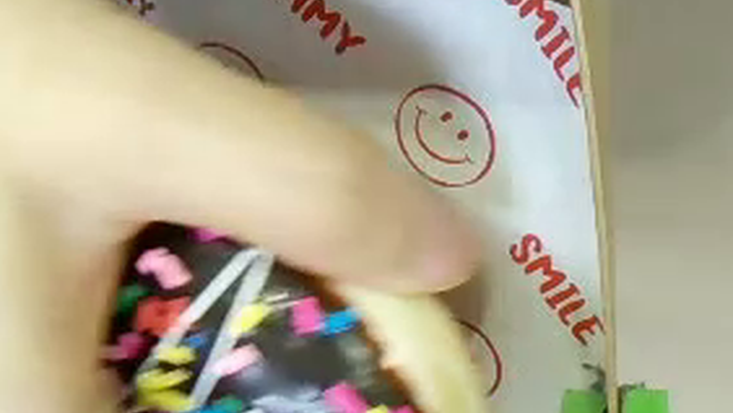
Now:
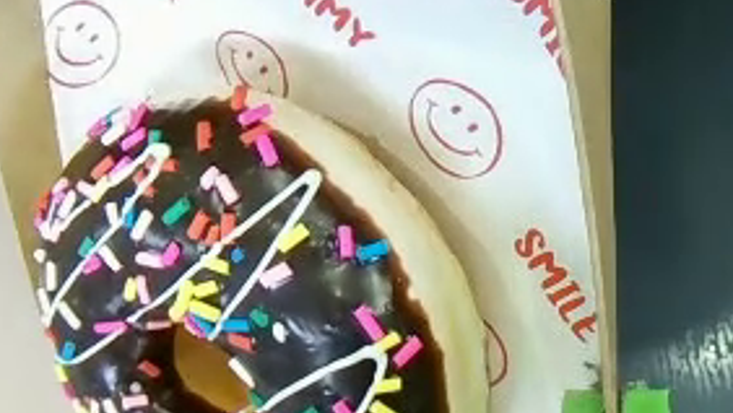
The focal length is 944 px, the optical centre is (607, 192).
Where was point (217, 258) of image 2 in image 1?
moved
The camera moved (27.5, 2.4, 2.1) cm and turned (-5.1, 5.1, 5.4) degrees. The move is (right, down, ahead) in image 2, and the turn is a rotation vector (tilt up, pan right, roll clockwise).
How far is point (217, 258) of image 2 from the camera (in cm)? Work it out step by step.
Match in image 1: it moved, so can't triangulate
Estimated depth ≈ 13.6 cm
